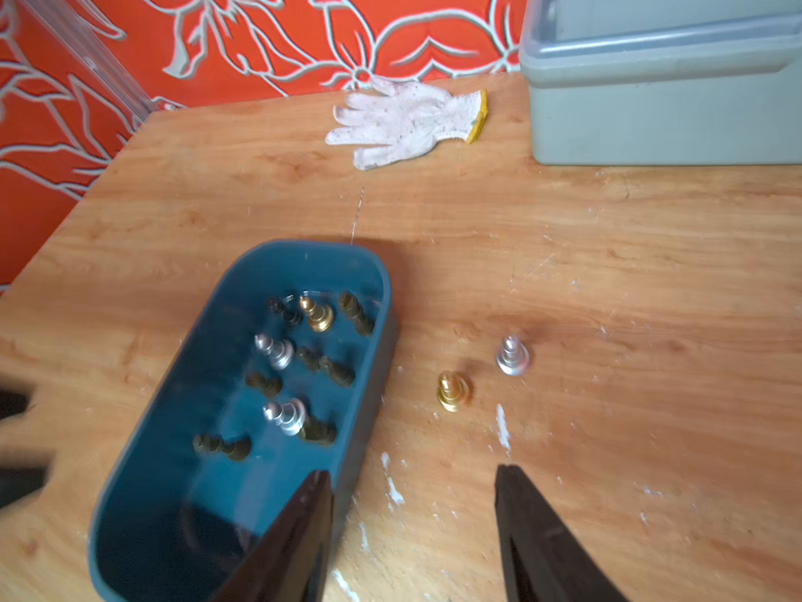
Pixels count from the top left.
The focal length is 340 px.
**Question:** If the gold pawn at (452, 385) were pushed sideways until it fit snugly against the silver pawn at (278, 349), which way would it travel in the photo, left or right?
**Answer:** left

**Question:** To switch this shot from landscape to portrait, suppose you rotate it a quarter turn to the left, counterclockwise. Would the gold pawn at (452, 385) then sit below or above the silver pawn at (278, 349)?
**Answer:** above

